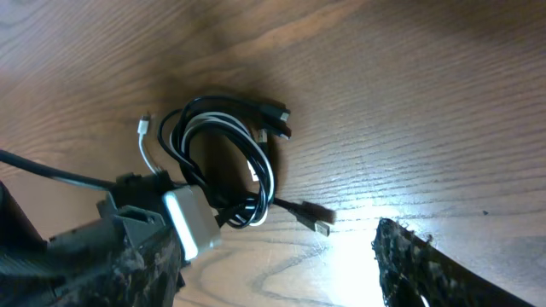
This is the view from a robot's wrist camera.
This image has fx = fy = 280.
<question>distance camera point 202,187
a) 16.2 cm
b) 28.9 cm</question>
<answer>b</answer>
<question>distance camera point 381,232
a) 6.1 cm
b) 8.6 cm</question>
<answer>b</answer>
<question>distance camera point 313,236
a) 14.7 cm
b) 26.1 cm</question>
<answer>b</answer>
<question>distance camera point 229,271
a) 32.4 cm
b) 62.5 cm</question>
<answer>a</answer>
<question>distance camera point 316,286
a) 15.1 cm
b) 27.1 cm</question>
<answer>b</answer>
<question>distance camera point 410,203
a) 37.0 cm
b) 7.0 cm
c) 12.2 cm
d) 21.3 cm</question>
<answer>d</answer>
